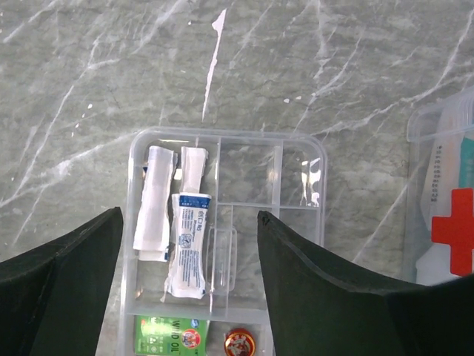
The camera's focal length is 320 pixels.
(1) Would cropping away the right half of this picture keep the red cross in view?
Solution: no
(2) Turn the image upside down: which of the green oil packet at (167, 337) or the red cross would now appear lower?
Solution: the red cross
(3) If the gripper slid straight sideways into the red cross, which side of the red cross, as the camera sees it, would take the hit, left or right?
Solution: left
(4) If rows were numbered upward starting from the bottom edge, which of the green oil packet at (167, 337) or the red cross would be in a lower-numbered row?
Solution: the green oil packet
